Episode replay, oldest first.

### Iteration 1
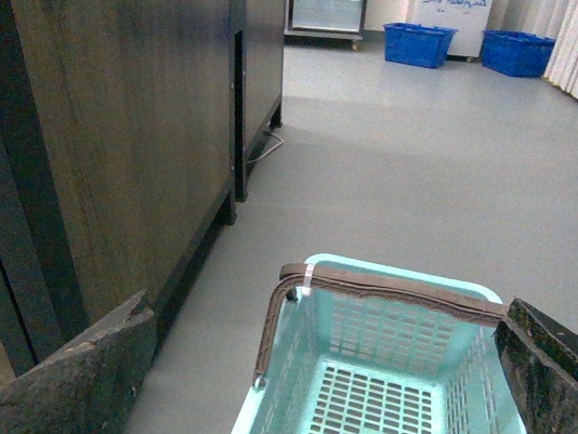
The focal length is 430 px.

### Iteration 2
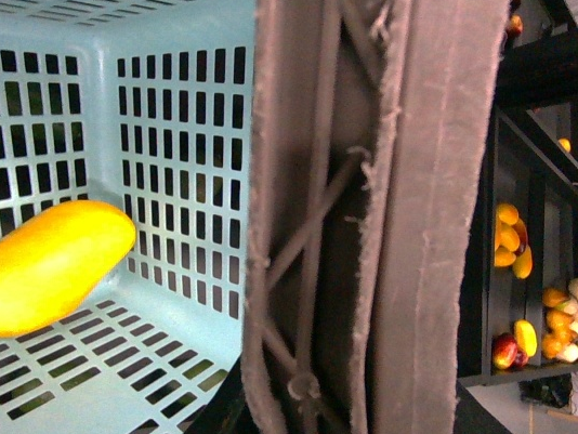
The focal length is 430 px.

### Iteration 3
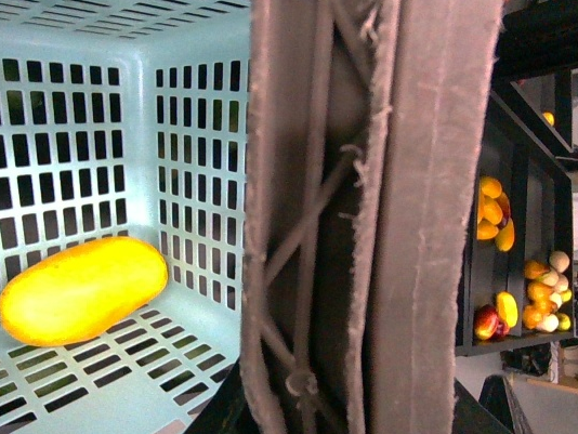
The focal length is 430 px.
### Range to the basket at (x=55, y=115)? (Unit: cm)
Close to 28.4 centimetres.

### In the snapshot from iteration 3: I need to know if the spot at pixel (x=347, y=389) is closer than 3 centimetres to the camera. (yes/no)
no

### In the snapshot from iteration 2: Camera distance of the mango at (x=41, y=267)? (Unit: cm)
It's about 26.2 centimetres away.

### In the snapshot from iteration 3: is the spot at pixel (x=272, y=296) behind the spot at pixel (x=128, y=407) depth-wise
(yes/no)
no

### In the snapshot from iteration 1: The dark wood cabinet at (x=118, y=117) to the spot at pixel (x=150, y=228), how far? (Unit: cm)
About 17.7 centimetres, straight-line.

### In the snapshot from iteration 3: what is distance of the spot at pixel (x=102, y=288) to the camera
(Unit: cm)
Maybe 29.2 centimetres.

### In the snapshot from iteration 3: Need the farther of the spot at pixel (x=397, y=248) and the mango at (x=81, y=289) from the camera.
The mango at (x=81, y=289), by depth.

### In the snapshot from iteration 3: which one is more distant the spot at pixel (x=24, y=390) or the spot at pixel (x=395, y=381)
The spot at pixel (x=24, y=390), by depth.

